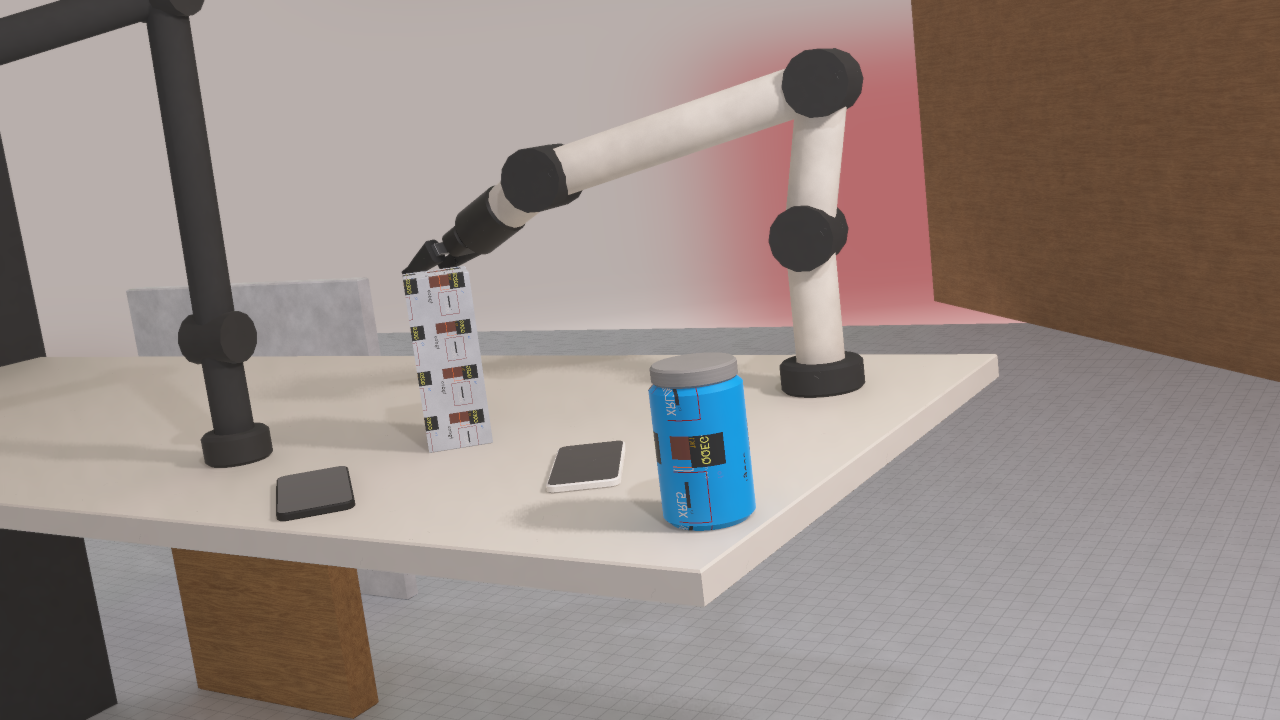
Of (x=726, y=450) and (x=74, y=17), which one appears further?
(x=74, y=17)

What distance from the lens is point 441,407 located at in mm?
1447

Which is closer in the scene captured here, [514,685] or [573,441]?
[573,441]

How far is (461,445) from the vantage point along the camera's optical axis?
4.783 feet

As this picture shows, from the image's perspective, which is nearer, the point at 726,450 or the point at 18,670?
the point at 726,450

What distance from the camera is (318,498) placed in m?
1.290

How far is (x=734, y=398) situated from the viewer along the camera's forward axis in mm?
1068

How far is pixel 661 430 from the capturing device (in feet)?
3.528

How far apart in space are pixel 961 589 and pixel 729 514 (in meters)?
1.896

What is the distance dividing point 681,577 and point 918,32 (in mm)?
5546

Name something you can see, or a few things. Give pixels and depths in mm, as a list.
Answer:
- jar (701, 441): 1060 mm
- phone (587, 467): 1285 mm

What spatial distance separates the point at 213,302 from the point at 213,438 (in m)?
0.153

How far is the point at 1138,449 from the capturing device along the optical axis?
3.665m

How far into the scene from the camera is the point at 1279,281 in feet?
13.504

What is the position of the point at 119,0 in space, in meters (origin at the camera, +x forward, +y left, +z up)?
(1.410, 0.552, 0.381)

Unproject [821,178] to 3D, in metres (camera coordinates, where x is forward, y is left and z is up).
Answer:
(1.458, -0.199, 0.199)

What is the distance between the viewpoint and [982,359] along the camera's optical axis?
1.587 metres

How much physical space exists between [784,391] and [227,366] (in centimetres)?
63.1
